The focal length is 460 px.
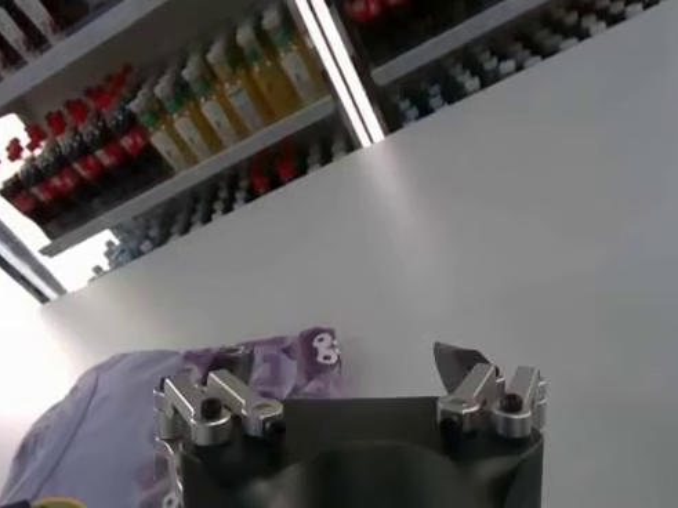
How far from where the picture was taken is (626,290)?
0.861ft

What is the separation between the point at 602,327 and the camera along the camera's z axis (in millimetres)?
252

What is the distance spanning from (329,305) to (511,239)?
0.149m

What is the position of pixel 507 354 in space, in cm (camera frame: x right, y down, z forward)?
(9.8, 5.8, 26.6)

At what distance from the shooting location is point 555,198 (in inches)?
13.61

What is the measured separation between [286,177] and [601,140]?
0.837 meters

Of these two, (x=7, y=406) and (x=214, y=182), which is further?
(x=214, y=182)

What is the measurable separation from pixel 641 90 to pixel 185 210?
1.181m

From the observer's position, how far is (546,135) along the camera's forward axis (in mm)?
409

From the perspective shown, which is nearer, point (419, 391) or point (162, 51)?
point (419, 391)

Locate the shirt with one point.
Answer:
(109, 413)

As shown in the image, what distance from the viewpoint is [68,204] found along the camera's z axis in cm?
117.6

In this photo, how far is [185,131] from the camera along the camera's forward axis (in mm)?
1075

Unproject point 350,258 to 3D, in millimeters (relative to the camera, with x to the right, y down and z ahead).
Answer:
(9, 4, 407)

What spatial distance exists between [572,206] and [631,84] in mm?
165

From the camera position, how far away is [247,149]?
1.081 meters

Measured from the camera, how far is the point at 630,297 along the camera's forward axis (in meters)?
0.258

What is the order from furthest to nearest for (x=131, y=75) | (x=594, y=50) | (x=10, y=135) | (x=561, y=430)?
(x=10, y=135), (x=131, y=75), (x=594, y=50), (x=561, y=430)
